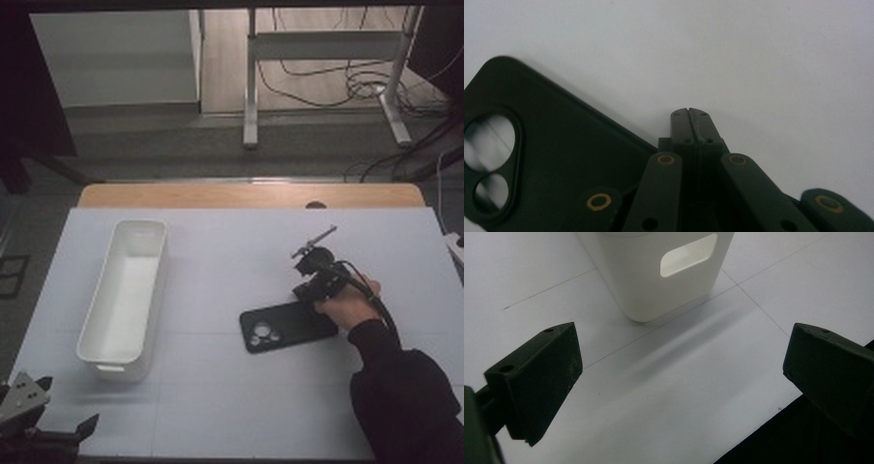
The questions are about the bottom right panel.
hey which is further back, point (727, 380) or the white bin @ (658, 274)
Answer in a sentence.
When point (727, 380) and the white bin @ (658, 274) are compared by camera distance, the farther is point (727, 380).
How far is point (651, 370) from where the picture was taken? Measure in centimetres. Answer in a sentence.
Measured from the camera, point (651, 370) is 16 cm away.
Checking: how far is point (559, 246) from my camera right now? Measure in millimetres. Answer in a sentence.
The camera sees point (559, 246) at a depth of 223 mm.
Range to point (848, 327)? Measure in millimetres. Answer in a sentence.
Measured from the camera, point (848, 327) is 183 mm away.
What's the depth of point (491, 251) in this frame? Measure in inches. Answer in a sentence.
Point (491, 251) is at a depth of 9 in.
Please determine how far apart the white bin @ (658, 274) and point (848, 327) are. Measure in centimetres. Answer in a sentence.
distance from the white bin @ (658, 274) to point (848, 327) is roughly 18 cm
